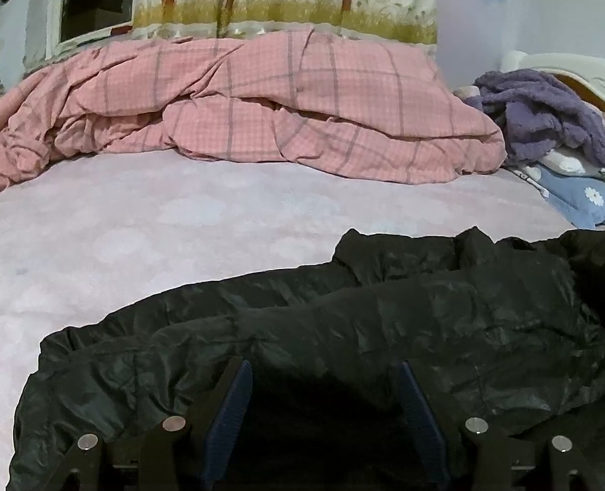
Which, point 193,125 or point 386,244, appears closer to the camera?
point 386,244

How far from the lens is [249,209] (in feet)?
1.26

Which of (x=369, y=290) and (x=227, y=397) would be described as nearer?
(x=227, y=397)

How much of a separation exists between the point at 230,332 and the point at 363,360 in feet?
0.23

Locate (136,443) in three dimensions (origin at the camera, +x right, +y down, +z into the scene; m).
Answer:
(-0.048, 0.053, 0.064)

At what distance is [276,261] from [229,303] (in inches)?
4.00

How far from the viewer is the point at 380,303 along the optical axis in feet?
0.65

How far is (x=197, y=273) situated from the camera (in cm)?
27.7

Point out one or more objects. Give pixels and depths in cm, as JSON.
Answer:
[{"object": "bed", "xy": [130, 238], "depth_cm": 31.6}, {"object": "rumpled pink checked quilt", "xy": [247, 112], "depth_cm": 50.9}]

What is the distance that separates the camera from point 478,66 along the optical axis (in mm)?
1097

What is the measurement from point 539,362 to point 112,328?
0.29m

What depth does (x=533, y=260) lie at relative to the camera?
9.32 inches

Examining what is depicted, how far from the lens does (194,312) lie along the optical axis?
0.639 ft

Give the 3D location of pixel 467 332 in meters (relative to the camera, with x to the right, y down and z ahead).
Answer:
(0.116, 0.059, 0.191)

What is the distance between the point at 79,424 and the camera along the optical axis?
0.09m

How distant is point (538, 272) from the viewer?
219mm

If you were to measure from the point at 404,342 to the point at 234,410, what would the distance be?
12.4 centimetres

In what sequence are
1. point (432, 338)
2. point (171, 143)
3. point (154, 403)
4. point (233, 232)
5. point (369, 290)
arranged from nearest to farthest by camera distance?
point (154, 403) < point (432, 338) < point (369, 290) < point (233, 232) < point (171, 143)
